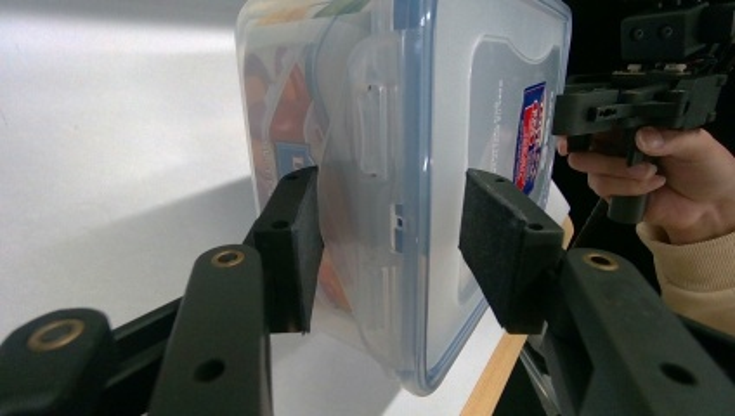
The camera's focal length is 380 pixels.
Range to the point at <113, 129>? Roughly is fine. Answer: 16 cm
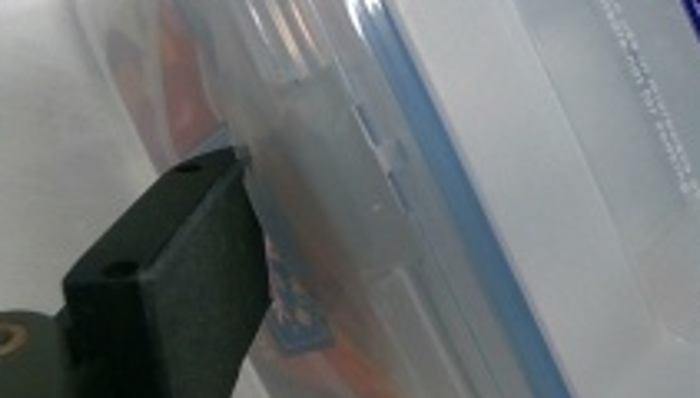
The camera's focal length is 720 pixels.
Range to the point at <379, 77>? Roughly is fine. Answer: 8 cm
